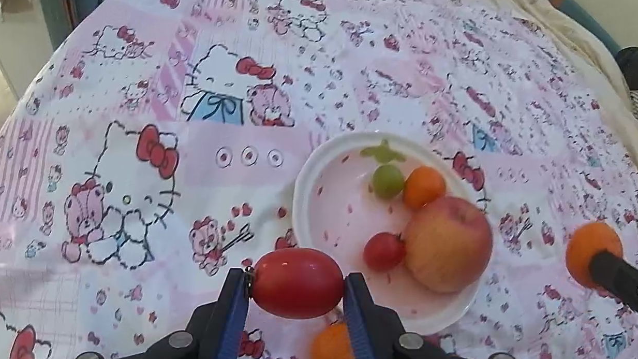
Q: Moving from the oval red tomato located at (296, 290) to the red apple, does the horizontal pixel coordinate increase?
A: yes
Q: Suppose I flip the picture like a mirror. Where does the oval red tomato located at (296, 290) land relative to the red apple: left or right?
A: right
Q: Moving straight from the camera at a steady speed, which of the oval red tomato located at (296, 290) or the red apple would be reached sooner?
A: the oval red tomato
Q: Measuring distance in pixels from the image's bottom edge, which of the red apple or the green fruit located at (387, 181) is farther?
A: the green fruit
